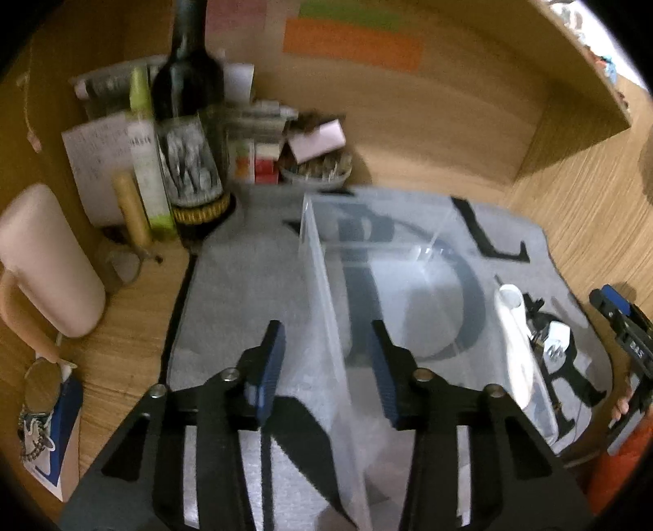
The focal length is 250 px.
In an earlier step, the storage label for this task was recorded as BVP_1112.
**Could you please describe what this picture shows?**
A black two-fingered gripper is positioned over a clear plastic container on a grey patterned cloth, with a dark bottle, a pale pink mug-like vessel and assorted small items on the surrounding wooden surface.

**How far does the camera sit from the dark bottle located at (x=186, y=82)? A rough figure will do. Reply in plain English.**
The dark bottle located at (x=186, y=82) sits about 138 millimetres away.

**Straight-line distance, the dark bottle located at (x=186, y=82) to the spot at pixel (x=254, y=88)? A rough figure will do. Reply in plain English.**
190 millimetres

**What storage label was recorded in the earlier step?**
BVP_1112

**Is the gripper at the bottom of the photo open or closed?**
The gripper is open.

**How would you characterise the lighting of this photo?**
The scene is adequately lit, with darkened corners at the edges of the image.

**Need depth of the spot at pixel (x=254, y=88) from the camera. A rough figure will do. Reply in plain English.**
I'd say 291 millimetres.

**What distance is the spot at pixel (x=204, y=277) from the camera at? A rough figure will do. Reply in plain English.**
Roughly 228 millimetres.

